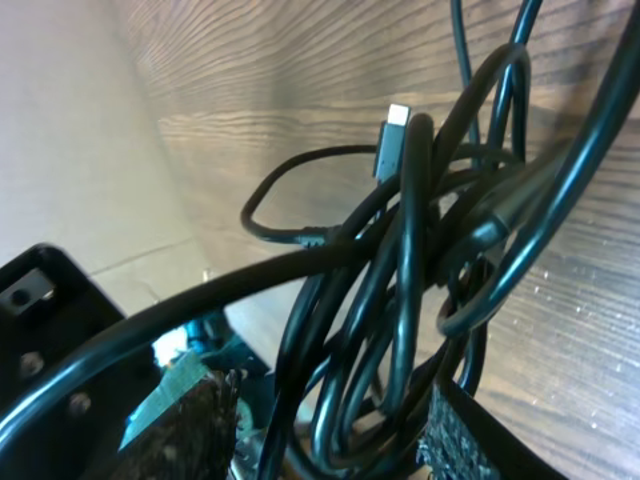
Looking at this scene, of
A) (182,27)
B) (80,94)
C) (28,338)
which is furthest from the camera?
(80,94)

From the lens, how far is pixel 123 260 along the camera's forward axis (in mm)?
786

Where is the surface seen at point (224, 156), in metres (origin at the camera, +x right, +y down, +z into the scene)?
(-0.111, -0.097, 0.510)

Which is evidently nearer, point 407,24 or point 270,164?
point 407,24

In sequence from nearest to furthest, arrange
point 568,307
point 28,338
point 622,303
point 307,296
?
1. point 307,296
2. point 28,338
3. point 622,303
4. point 568,307

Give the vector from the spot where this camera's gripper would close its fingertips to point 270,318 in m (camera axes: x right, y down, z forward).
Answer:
(-0.072, 0.074, 0.512)

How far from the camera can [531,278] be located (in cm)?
20.0

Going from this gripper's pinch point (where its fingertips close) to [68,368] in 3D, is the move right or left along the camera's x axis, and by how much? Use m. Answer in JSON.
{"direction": "left", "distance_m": 0.044}

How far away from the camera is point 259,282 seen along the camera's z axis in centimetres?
7.9

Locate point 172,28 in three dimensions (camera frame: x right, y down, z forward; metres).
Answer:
(-0.168, -0.242, 0.497)

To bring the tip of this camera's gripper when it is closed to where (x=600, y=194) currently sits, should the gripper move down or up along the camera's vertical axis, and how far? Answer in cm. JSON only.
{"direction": "up", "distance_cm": 5.2}

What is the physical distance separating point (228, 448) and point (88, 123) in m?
0.76

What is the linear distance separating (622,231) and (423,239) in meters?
0.12

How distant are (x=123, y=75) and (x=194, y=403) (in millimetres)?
776

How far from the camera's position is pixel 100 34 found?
69.7 cm

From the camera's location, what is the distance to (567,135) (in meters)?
0.16

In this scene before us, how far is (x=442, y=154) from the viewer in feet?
0.30

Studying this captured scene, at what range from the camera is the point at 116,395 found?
16.0 cm

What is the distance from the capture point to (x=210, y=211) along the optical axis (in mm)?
669

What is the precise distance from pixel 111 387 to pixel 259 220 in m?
0.34

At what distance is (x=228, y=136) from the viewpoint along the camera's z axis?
0.47 metres

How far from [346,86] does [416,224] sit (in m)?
0.20

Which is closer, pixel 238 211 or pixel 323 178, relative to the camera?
pixel 323 178

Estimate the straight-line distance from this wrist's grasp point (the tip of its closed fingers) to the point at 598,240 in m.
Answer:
0.13

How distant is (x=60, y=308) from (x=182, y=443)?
125 millimetres

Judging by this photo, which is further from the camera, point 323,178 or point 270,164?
point 270,164

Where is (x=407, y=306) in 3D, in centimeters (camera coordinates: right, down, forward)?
(1.8, 1.3, 8.6)
